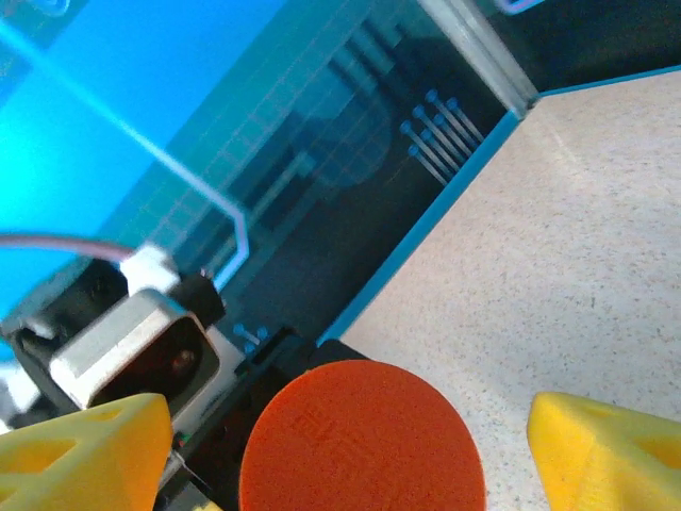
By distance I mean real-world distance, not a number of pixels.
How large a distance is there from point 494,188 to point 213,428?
58.0 cm

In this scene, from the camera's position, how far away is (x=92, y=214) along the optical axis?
62.6 centimetres

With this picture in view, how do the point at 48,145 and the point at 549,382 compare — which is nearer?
the point at 549,382

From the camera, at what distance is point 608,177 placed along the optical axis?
0.475m

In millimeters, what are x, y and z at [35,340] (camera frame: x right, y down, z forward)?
(-140, 37, 188)

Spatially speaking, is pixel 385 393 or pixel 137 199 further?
pixel 137 199

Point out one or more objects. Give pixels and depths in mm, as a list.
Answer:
- round orange cap (362, 441): 84 mm

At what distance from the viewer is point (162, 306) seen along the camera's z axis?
14.0 cm

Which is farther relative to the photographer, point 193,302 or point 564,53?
point 564,53

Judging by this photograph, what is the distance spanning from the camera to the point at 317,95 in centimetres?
68.5

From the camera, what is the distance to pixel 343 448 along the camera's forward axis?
0.084 meters

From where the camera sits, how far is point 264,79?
0.656 meters

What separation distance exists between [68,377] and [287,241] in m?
0.602

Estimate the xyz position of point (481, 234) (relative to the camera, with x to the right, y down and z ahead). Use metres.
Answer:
(0.198, -0.036, 0.590)

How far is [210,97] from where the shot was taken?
2.097 feet

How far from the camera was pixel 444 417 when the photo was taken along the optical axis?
86mm

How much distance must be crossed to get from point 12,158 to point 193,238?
26.6 cm

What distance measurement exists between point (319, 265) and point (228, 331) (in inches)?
7.79
